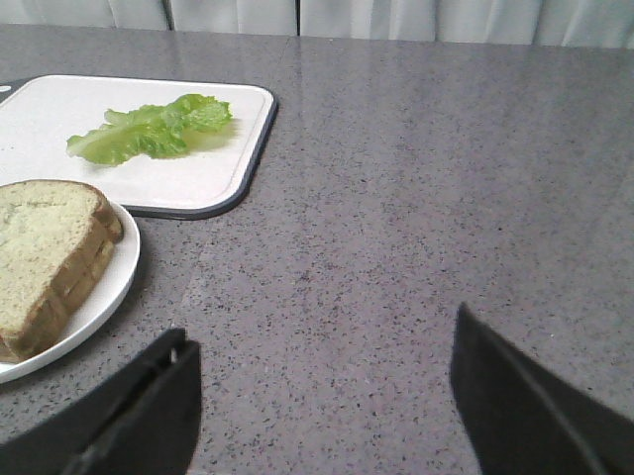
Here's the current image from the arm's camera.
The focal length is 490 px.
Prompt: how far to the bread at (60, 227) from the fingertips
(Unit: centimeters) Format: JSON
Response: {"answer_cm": 29.2}

